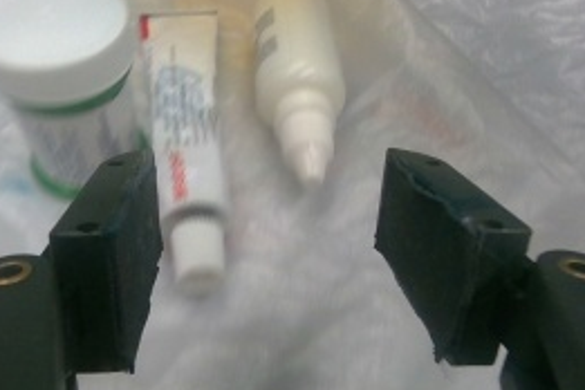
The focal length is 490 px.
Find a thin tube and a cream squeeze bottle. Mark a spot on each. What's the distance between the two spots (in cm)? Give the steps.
Thin tube: at (182, 142), depth ≈ 15.9 cm
Cream squeeze bottle: at (296, 70), depth ≈ 16.9 cm
Gap in the image plane ≈ 4.7 cm
Depth gap = 16.9 - 15.9 = 1.0 cm
Total distance = √(gap in the image plane² + depth gap²) = √(4.7² + 1.0²) = 4.8 cm
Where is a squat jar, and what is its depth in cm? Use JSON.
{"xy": [54, 70], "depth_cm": 12.0}
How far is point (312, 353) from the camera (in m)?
0.134
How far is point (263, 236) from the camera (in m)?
0.154
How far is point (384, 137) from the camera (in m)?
0.178
